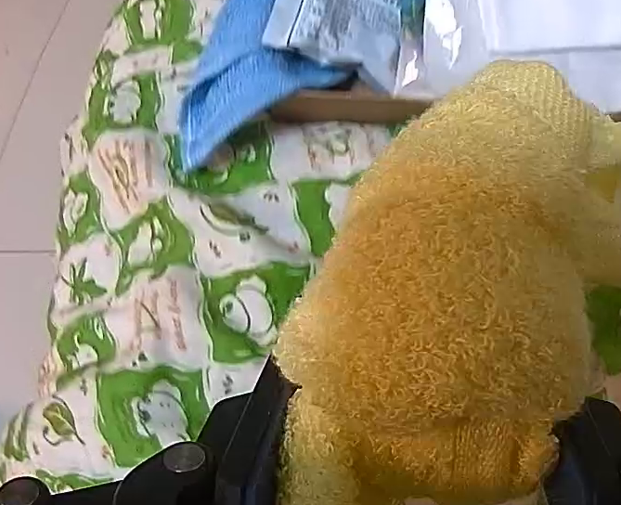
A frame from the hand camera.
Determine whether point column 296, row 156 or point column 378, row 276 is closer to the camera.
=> Point column 378, row 276
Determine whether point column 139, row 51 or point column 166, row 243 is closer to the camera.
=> Point column 166, row 243
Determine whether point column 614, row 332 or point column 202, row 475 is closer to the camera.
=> Point column 202, row 475
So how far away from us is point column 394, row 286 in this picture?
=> 9.3cm
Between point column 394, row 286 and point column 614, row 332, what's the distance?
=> 14.9cm
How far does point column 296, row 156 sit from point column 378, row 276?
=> 14.5cm
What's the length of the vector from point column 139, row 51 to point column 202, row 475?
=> 25.6cm
